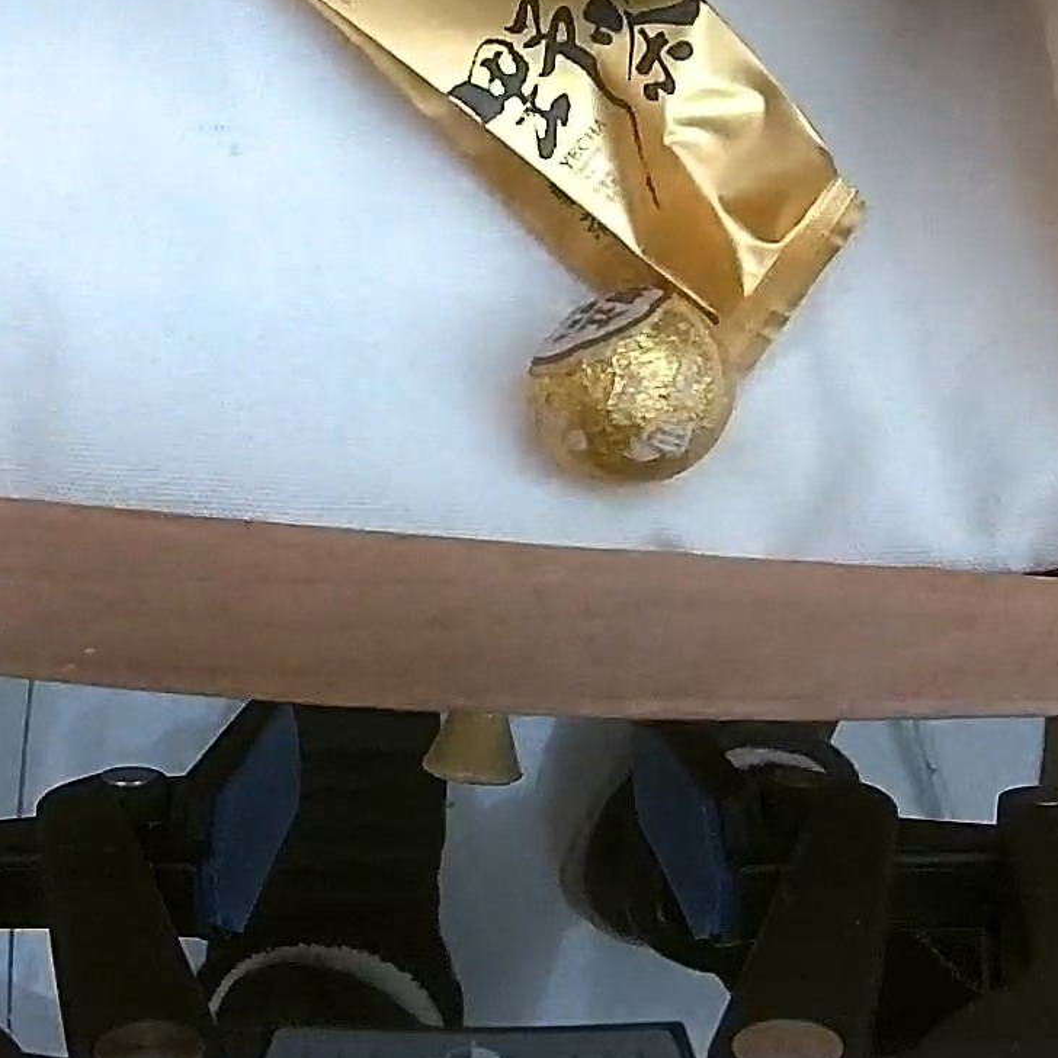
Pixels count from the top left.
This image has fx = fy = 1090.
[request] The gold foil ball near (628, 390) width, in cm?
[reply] 3.9 centimetres
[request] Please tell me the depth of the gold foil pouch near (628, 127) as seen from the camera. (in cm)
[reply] 20.9 centimetres
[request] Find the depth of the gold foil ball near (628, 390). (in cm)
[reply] 20.2 centimetres
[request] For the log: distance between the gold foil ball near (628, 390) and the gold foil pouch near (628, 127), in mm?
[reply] 54 millimetres
